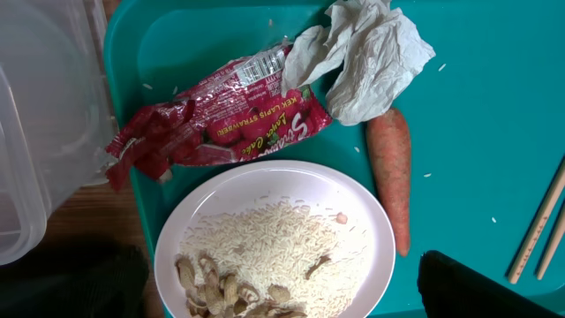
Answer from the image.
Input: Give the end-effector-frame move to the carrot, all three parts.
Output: 6.9 centimeters to the right, 0.8 centimeters up and 10.9 centimeters forward
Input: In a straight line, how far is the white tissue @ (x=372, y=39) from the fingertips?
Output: 11.1 centimeters
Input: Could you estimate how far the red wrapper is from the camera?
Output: 18.2 centimeters
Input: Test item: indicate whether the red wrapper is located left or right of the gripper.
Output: left
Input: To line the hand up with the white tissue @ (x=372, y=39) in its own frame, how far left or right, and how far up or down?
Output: 4.4 centimeters to the right and 6.4 centimeters up
